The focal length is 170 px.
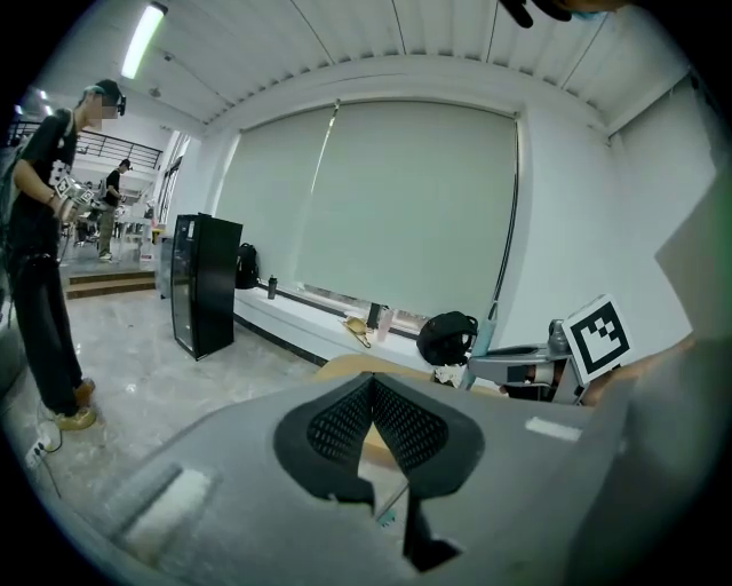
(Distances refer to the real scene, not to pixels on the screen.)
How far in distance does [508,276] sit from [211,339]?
2.265 meters

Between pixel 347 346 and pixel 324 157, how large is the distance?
1.690m

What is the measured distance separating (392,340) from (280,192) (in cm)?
178.4

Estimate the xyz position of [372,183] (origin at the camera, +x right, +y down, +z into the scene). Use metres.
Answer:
(0.029, -0.864, 1.274)

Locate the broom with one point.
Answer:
(388, 511)

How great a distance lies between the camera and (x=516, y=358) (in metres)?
0.157

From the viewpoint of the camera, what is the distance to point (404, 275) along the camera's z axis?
4.237 ft

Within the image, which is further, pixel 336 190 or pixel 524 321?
pixel 336 190

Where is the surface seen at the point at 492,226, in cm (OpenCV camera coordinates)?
(91.3, -47.3, 107.5)

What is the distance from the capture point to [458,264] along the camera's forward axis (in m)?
1.178

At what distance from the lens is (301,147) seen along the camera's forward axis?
1.415 meters

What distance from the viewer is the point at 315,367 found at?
1.337 m

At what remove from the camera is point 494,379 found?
170mm

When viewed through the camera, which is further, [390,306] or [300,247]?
[300,247]

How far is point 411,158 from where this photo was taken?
1165mm

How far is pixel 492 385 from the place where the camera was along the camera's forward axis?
0.964 metres

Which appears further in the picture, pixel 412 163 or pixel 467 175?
pixel 412 163

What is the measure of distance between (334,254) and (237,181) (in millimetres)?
1839
